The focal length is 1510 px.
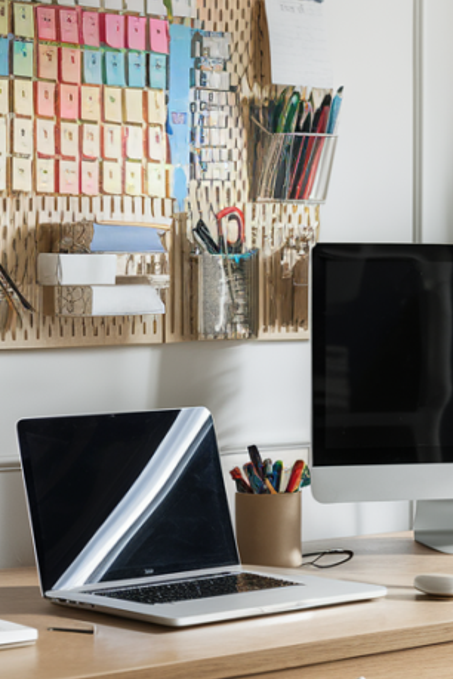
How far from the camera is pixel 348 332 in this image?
2.61 metres

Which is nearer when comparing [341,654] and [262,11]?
[341,654]

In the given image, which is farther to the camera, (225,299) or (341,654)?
(225,299)

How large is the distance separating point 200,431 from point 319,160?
61cm

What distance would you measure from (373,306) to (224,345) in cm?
33

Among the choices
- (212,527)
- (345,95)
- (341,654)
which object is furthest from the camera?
(345,95)

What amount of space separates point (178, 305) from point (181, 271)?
0.21 ft

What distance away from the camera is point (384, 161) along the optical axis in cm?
304

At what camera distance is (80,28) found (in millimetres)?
2610

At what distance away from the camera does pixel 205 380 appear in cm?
279

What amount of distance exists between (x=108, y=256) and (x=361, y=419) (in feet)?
1.70

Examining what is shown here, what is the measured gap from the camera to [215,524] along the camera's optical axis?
2.48 metres

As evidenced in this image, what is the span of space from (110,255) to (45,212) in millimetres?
134

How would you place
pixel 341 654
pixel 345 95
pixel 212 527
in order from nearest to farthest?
pixel 341 654, pixel 212 527, pixel 345 95

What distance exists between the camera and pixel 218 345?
9.22 ft

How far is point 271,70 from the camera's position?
2.83 m

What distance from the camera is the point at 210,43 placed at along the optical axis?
2.77 metres

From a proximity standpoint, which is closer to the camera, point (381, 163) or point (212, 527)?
point (212, 527)

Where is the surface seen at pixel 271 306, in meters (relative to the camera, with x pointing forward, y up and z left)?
(2.87, 0.06, -0.09)

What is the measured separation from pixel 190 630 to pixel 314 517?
93cm

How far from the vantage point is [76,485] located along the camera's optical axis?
7.70 ft

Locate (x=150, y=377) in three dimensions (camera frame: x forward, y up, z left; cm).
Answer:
(272, -7, 14)

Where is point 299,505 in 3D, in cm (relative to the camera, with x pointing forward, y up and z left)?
(256, -28, -12)
